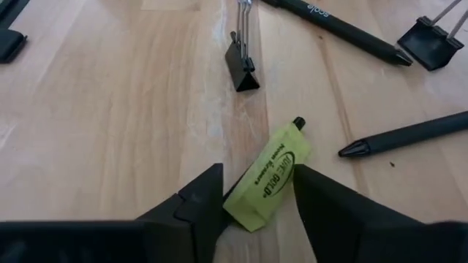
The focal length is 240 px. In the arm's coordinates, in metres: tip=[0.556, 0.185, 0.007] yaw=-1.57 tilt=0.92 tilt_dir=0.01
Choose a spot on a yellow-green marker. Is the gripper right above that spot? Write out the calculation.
Yellow-green marker: at (268, 179)
Going straight down, the gripper lands at: (257, 172)
Gap right in the picture ≈ 0.004 m
Gap up in the picture ≈ -0.005 m
Picture right, in the arm's axes = (cos(yaw), sin(yaw)) = (cos(-1.57), sin(-1.57)) = (0.001, -1.000)
Picture up, in the arm's axes = (-sin(yaw), cos(yaw)) = (1.000, 0.001)
Move = gap right × picture right + gap up × picture up = 0.004 × (0.001, -1.000) + (-0.005) × (1.000, 0.001) = (-0.005, -0.004) m
Target = tip + move = (0.556, 0.185) + (-0.005, -0.004) = (0.551, 0.181) m
Distance to move = √((-0.005)² + (-0.004)²) = 0.006 m
Lined up (within 0.02 m)? 0.006 < 0.02, so yes
